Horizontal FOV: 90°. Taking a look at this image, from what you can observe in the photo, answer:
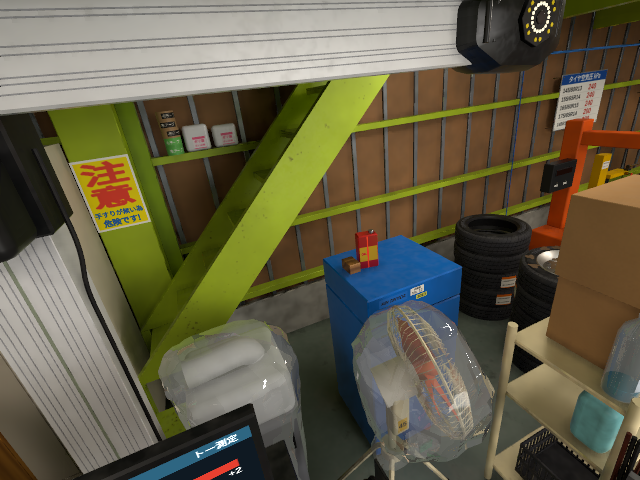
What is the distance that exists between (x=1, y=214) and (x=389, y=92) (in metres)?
2.490

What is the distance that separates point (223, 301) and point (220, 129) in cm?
109.0

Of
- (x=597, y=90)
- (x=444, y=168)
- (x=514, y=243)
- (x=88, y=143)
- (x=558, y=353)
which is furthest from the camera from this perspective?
(x=597, y=90)

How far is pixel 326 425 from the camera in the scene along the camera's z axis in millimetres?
2016

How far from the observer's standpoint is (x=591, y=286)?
103.8 cm

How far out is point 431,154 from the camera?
113.14 inches

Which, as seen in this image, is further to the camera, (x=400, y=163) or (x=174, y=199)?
(x=400, y=163)

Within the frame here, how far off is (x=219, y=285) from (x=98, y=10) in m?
1.246

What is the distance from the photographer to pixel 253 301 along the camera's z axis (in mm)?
2622

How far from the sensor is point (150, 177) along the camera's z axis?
6.337 ft

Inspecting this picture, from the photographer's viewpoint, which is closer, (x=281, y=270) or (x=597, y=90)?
(x=281, y=270)

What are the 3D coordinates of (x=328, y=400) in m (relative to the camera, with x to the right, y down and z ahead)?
(0.058, 1.092, 2.179)

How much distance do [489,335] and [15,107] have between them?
2.922m

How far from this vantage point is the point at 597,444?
1099mm

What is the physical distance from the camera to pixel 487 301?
2617 mm

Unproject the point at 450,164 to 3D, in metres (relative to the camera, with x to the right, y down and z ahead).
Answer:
(1.223, -0.708, 3.001)

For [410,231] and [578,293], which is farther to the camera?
[410,231]

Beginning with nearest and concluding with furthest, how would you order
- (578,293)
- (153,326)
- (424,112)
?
(578,293)
(153,326)
(424,112)

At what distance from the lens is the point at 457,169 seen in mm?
3056

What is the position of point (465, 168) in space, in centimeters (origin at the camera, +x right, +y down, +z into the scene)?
(139.3, -68.4, 306.4)

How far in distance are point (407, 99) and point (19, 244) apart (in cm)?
262.2

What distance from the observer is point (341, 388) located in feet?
6.883

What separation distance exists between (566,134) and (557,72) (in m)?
1.118
